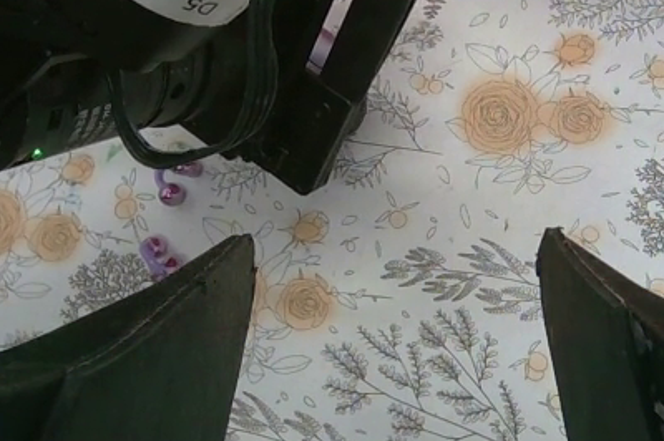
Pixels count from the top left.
Question: Under 14 cm from my fingertips to the earbuds located at (156, 256)? (Y/N)
Answer: N

